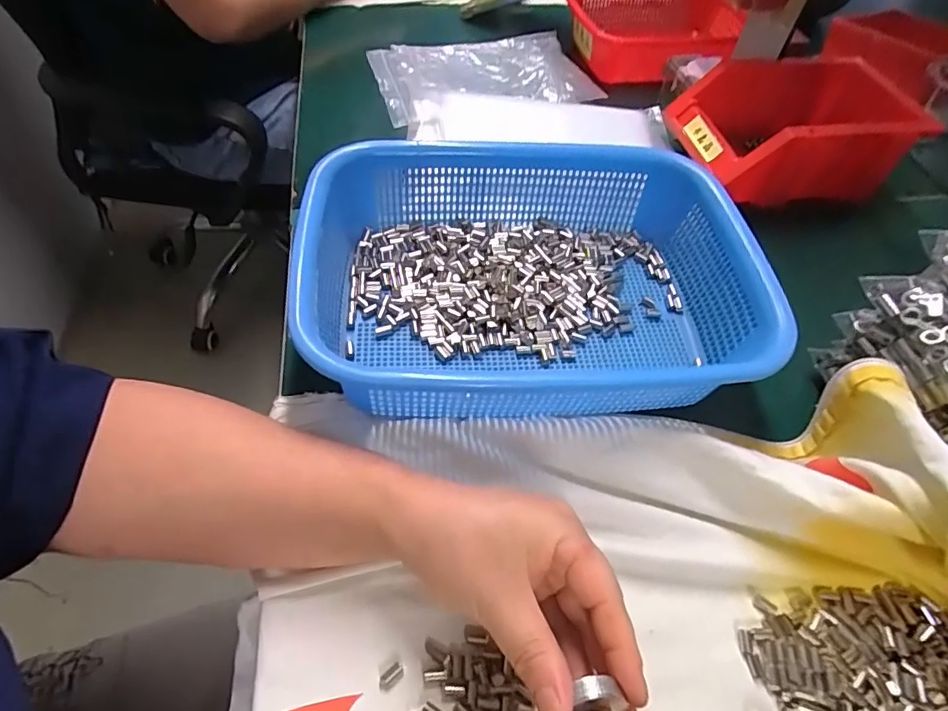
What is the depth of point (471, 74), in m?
0.555
